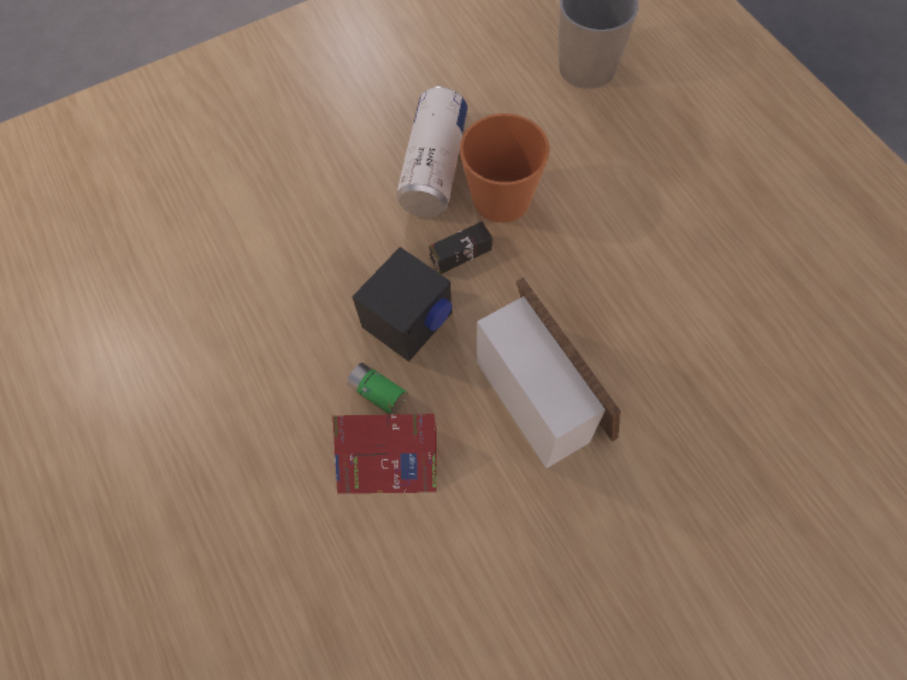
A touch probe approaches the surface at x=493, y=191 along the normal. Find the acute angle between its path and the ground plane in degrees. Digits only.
9

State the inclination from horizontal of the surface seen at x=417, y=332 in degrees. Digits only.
90

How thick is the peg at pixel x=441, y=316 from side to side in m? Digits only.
0.03

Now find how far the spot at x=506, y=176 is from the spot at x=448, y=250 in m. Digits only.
0.12

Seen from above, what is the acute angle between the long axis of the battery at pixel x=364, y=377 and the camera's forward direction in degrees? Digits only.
52

